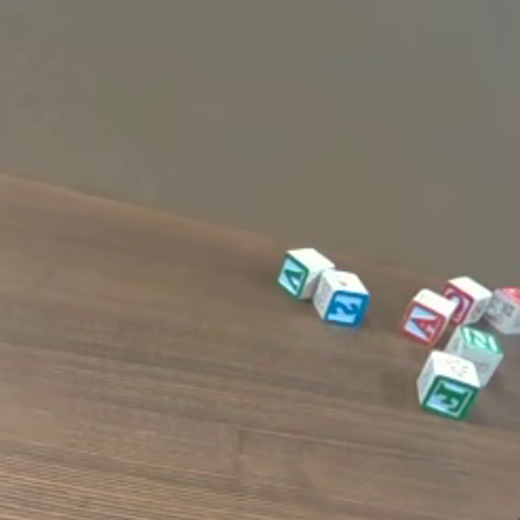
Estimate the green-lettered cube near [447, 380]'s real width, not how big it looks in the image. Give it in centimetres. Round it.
Roughly 4 cm.
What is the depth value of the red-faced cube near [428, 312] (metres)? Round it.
Roughly 0.53 m.
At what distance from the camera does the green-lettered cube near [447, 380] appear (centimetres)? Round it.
Roughly 45 cm.
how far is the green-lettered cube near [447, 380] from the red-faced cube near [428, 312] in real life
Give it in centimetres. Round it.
Roughly 9 cm.
